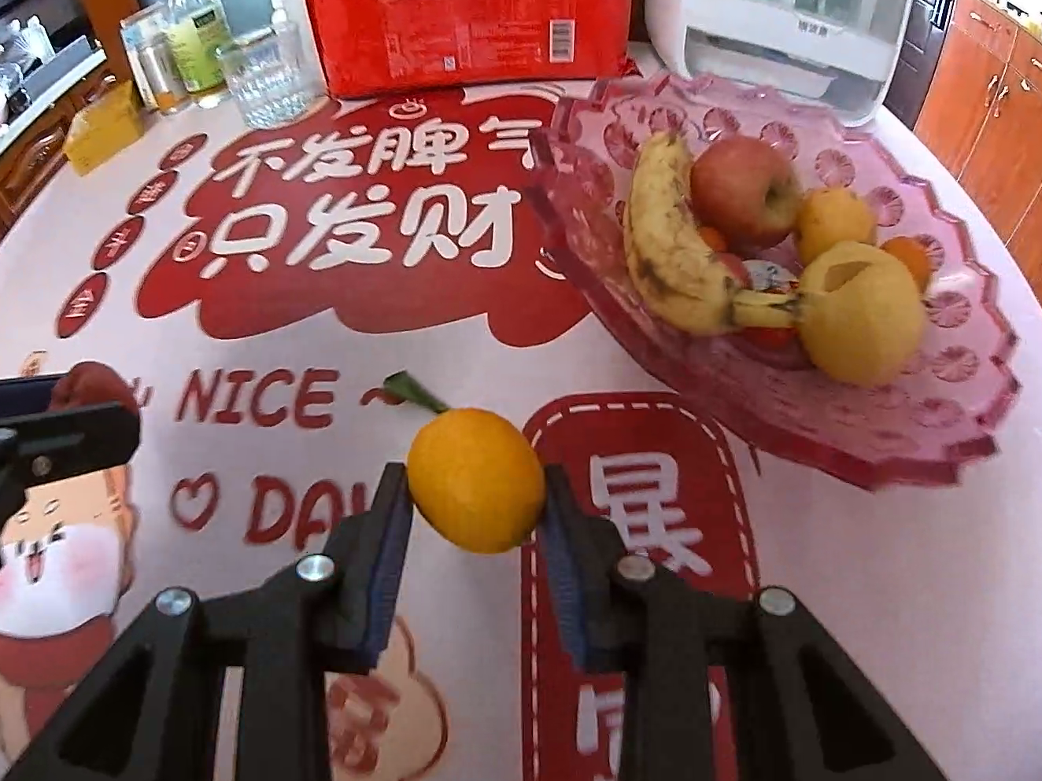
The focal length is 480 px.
<question>In pixel coordinates with the origin at the top-left and y increasing downward, which has the smaller y value: the yellow pear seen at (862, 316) or the orange seen at (478, 483)?</question>
<answer>The yellow pear.</answer>
<question>Once the photo is flipped top to bottom, which side of the frame holds the banana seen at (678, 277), right or left?</question>
<answer>Right.</answer>
<question>Measured horizontally, which is nearer the left border of the photo: the yellow pear or the banana?</question>
<answer>The banana.</answer>
<question>One person says the yellow pear is left of the orange seen at (478, 483) in the camera view; another says right. Which word did the mistaken person use: right or left?</question>
<answer>Left.</answer>
